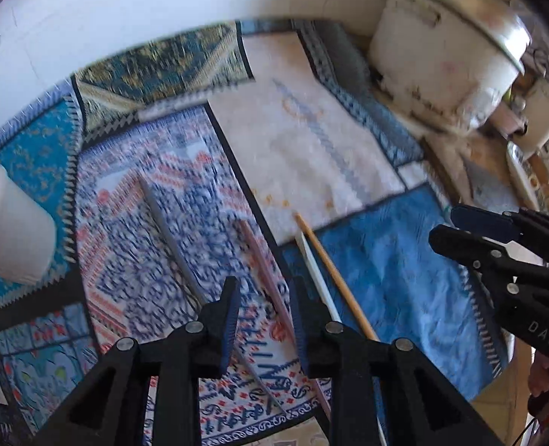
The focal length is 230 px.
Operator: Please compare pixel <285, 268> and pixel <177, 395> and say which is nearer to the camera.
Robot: Pixel <177, 395>
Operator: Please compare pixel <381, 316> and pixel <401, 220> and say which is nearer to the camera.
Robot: Pixel <381, 316>
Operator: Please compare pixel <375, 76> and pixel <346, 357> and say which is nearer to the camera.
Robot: Pixel <346, 357>
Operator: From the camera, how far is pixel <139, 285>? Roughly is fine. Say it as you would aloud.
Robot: One hundred fifty-five millimetres
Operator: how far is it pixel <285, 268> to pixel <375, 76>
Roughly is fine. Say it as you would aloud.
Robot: Three hundred twenty-seven millimetres
